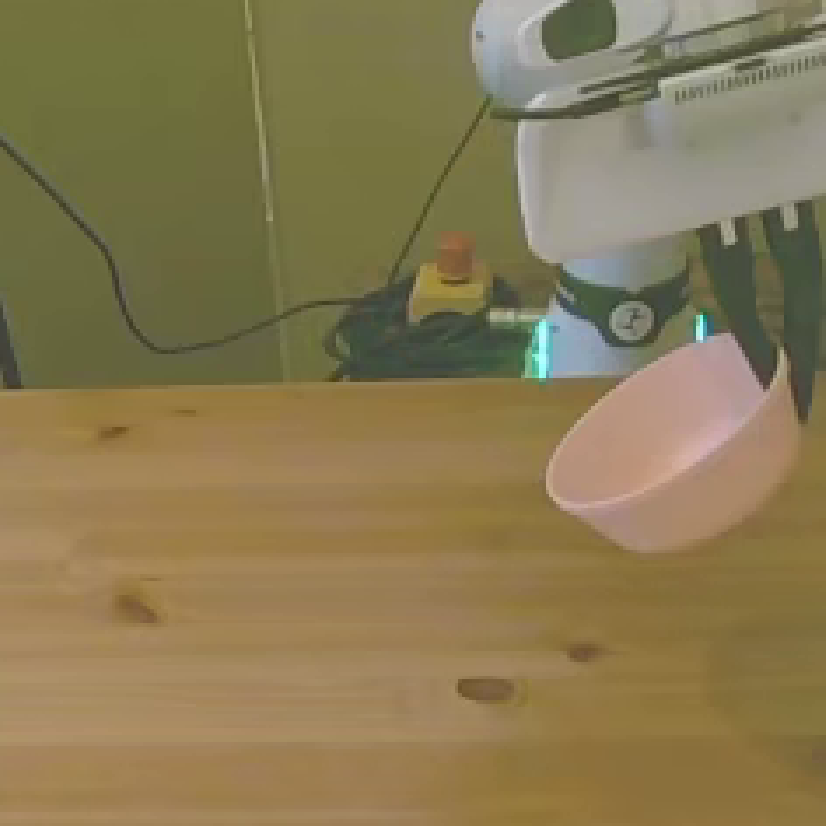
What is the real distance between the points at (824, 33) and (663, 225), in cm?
10.1
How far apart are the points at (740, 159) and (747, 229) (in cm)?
3.2
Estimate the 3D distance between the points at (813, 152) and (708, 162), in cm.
4.4
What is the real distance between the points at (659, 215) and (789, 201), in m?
0.057
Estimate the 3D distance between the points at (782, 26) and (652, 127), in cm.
6.6
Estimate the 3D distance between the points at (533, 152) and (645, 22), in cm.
6.9
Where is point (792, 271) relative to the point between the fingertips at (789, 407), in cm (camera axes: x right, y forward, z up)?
-0.6, -2.8, 5.9
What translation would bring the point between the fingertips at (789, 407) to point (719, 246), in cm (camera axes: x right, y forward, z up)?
-3.9, -2.9, 6.9
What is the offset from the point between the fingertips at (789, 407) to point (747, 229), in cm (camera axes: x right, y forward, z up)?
-2.7, -3.2, 7.6
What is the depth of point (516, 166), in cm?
59.7
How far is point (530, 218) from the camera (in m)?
0.603
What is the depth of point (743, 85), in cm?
58.7
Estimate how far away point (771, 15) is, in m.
0.556
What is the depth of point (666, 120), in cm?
59.3
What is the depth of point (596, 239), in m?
0.607
